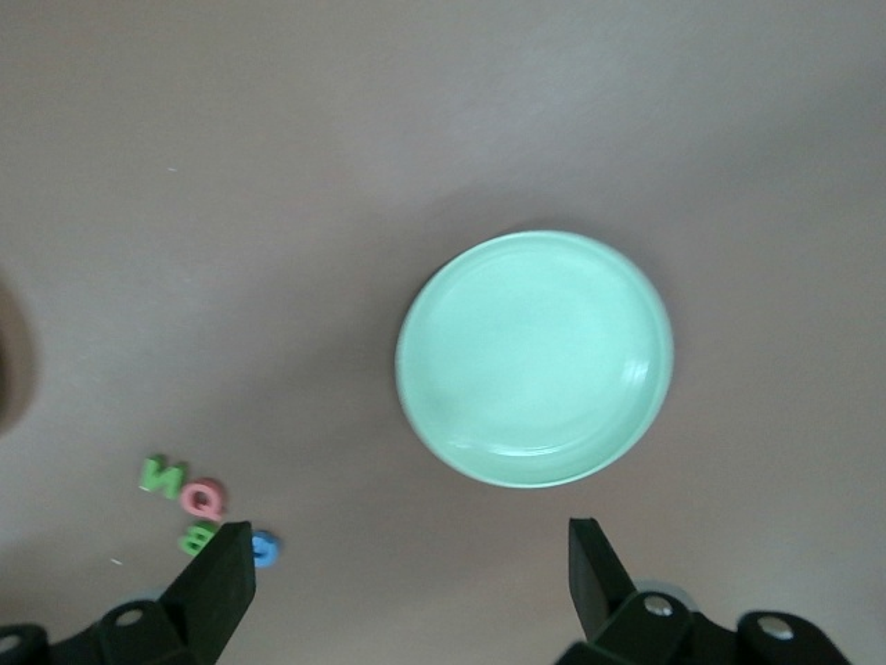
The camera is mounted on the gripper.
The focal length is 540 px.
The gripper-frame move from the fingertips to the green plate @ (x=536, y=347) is 8.2 cm right, 2.1 cm up and 25.1 cm forward.
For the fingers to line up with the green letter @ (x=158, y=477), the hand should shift 23.1 cm left.
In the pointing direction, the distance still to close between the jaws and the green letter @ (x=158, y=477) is 28.2 cm.
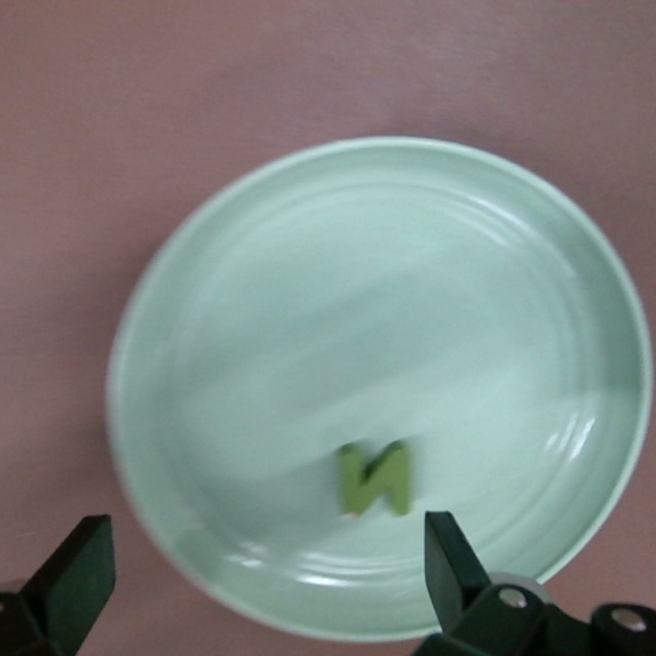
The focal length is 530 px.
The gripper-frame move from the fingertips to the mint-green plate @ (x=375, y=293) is 3.9 cm right, 6.9 cm up and 4.9 cm forward.
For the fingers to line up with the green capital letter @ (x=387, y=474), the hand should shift 4.6 cm right.
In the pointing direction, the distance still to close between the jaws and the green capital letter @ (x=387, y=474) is 5.4 cm.
